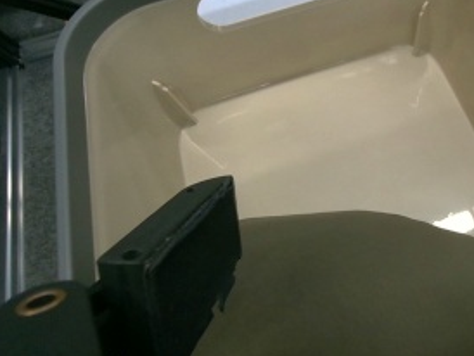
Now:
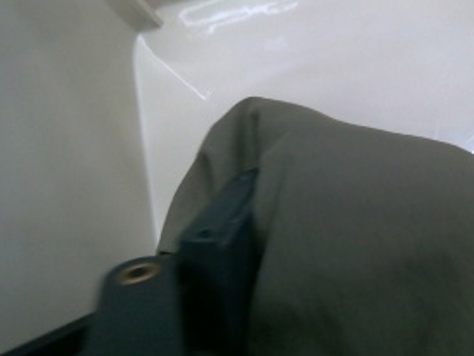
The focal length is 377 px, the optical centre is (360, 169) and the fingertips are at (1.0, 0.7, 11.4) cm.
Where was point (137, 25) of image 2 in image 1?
[182, 124]
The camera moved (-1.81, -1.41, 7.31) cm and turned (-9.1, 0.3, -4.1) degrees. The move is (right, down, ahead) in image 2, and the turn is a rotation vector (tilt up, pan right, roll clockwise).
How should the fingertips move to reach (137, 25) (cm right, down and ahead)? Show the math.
In image 1: (182, 124)
Lens distortion: small
Corrected for the turn = (182, 124) rotated by (9.1, -0.3, 4.1) degrees = (179, 48)
Disparity in x = 179 − 137 = 42 px
Pixels from centre = 179 − 360 = -181 px
Depth = (focal length × move right − pixels from centre × move ahead) ÷ disparity = (377 × (-1.81) − (-181) × 7.31) ÷ 42 = (-682.37 − (-1323.11)) ÷ 42 = 640.74 ÷ 42 = 15.3 cm
Right of the camera = (x − centre x) × depth ÷ focal length = (137 − 360) × 15.3 ÷ 377 = -9.1 cm
Down from the camera = (y − centre y) × depth ÷ focal length = (25 − 169) × 15.3 ÷ 377 = -5.8 cm
From the fingertips = (right, down, depth) − fingertips = (-9.1, -5.8, 15.3) − (1.0, 0.7, 11.4) = (-10.1, -6.5, 3.9) cm
Between the fingers? no
